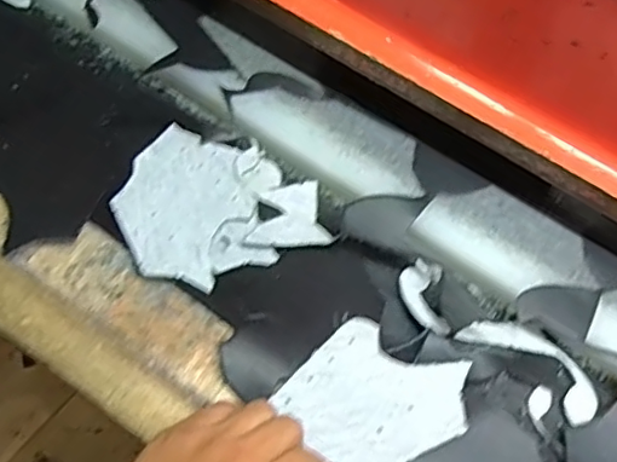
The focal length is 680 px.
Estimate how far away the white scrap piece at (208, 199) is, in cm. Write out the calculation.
Edges: (132, 259), (316, 183)
Actual size ≈ 15.7 cm
Apparent size = √((316 − 132)² + (259 − 183)²) = 199 px
Distance from the camera = focal length × actual size / apparent size = 680 × 15.7 / 199 = 53.6 cm
